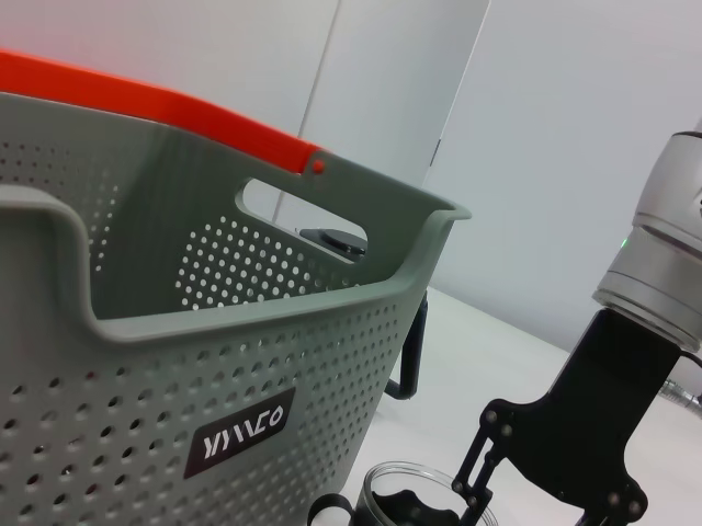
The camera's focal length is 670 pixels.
### If I'm looking through this camera, how far away is the point at column 615, row 87? Reply in plain English.
The depth is 88.7 cm.

### Of the point at column 255, row 330 and the point at column 306, row 72, which sits deeper in the scene? Reply in plain English.
The point at column 306, row 72.

### What's the distance from my viewpoint to the point at column 238, row 119? Reply in plain English.
About 47.5 cm from the camera.

